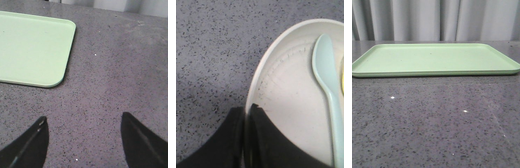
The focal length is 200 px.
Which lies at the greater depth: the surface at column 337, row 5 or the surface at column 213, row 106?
surface at column 337, row 5

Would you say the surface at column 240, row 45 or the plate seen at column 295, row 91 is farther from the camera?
surface at column 240, row 45

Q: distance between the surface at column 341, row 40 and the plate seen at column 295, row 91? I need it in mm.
78

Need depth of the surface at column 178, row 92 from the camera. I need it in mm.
193

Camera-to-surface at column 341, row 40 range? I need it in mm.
206

